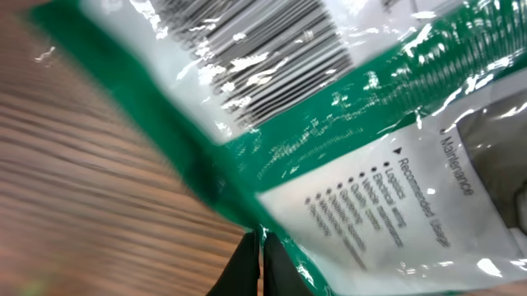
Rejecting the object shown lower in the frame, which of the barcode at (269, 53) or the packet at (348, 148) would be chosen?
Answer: the barcode
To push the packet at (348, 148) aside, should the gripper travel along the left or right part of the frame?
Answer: right
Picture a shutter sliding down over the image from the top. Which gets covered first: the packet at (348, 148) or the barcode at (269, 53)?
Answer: the barcode
